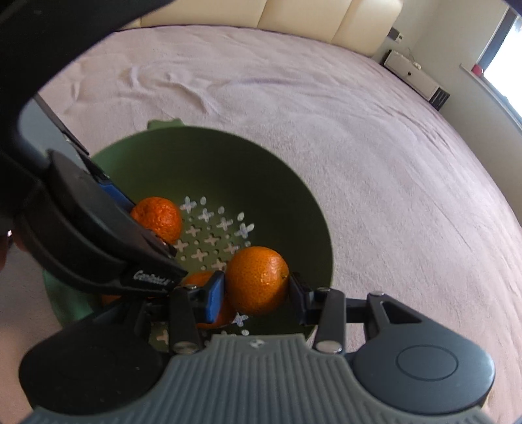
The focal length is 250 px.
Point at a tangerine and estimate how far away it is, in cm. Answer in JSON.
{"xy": [256, 274], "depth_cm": 13.1}
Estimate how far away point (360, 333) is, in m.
0.21
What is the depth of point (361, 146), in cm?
42.5
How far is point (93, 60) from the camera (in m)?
0.37
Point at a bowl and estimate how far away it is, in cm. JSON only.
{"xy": [238, 196], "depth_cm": 23.5}
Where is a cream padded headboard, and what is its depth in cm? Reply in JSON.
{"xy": [358, 25], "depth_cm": 91.0}
